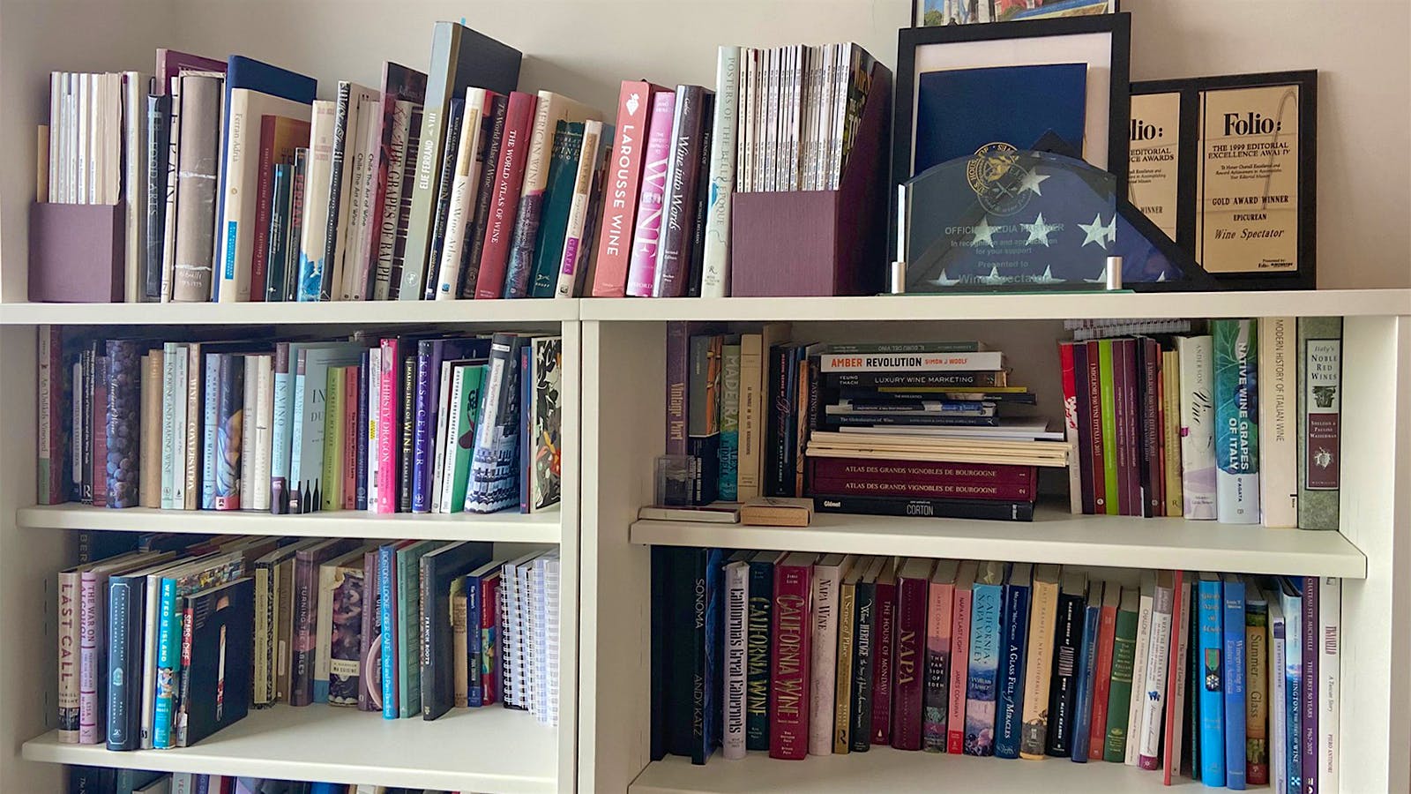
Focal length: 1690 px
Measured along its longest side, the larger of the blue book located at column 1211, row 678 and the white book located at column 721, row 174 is the white book.
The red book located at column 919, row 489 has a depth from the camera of 2.02 metres.
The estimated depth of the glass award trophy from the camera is 1.89 metres.
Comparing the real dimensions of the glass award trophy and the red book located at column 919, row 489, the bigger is the glass award trophy.
